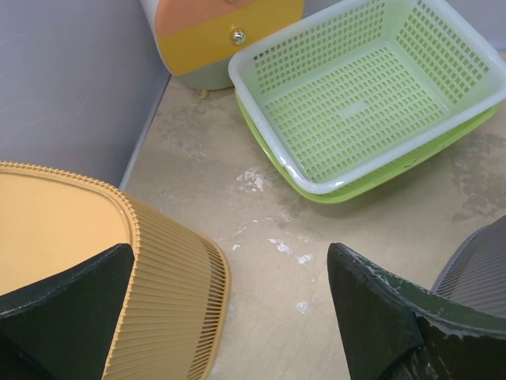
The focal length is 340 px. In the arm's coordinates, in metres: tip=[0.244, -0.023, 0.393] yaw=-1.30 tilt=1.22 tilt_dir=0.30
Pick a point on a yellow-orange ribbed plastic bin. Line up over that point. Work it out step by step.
Yellow-orange ribbed plastic bin: pixel (20, 209)
Where the gripper would land: (265, 304)
Gap right in the image ≈ -0.174 m
Gap up in the image ≈ 0.050 m
Image right, in the arm's axes = (cos(yaw), sin(yaw)) = (cos(-1.30), sin(-1.30)) = (0.267, -0.964)
Image up, in the arm's axes = (-sin(yaw), cos(yaw)) = (0.964, 0.267)
Move = gap right × image right + gap up × image up = -0.174 × (0.267, -0.964) + 0.050 × (0.964, 0.267) = (0.002, 0.181) m
New position = tip + move = (0.244, -0.023) + (0.002, 0.181) = (0.246, 0.158) m
Length of the move = √(0.002² + 0.181²) = 0.181 m
Lined up already (within 0.02 m)? 0.181 ≥ 0.02, so no
